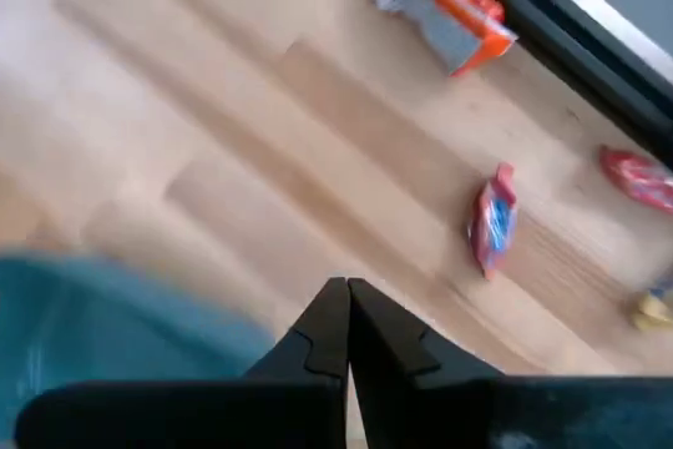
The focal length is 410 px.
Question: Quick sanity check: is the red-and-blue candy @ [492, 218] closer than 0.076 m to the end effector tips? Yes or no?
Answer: No

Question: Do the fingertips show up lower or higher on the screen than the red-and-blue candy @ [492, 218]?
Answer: The fingertips are lower in the camera image.

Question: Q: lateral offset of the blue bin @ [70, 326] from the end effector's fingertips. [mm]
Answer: 146 mm left, approximately.

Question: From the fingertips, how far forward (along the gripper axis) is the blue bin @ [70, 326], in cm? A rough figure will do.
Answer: Something like 9 cm.

